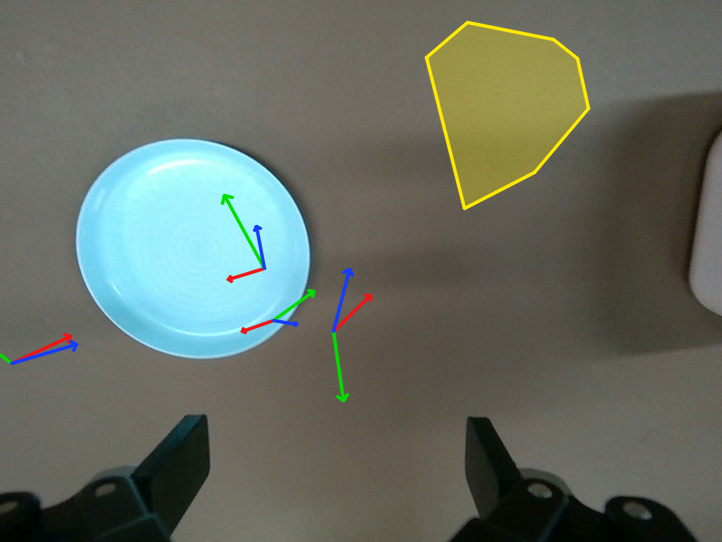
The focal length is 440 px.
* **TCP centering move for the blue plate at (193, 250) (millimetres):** left by 137 and up by 66
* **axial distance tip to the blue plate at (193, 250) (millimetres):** 216
